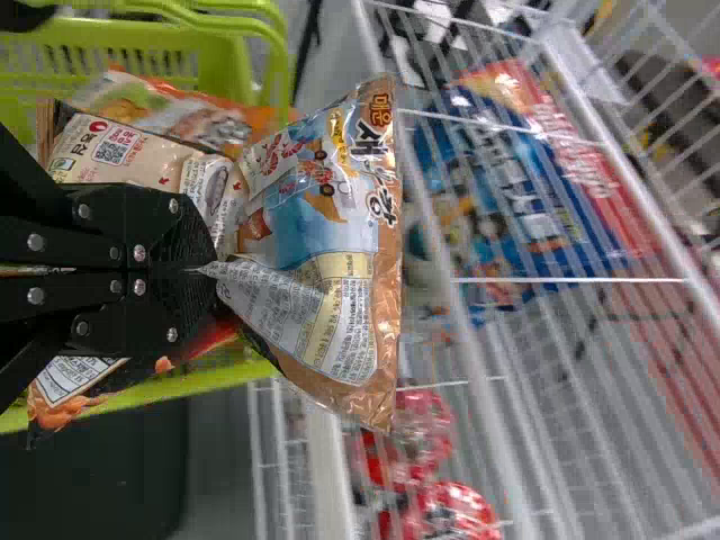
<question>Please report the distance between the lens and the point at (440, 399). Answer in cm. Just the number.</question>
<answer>60.4</answer>
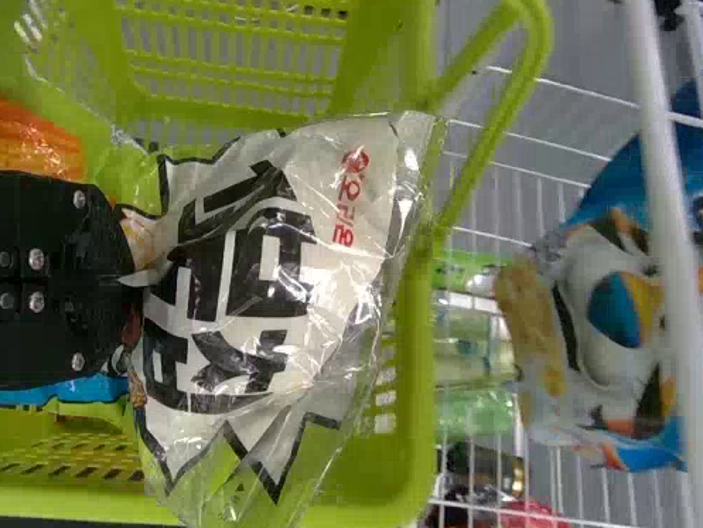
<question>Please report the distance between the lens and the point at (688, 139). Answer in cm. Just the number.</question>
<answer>38.0</answer>
